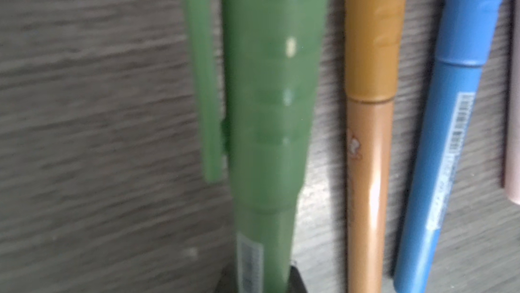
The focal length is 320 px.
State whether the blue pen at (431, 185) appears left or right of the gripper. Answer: Right
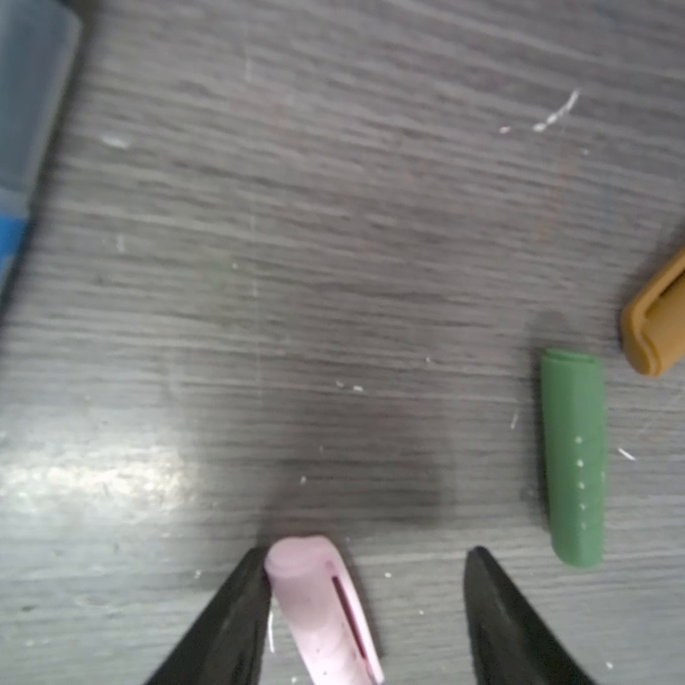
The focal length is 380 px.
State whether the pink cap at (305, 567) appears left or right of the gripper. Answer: Left
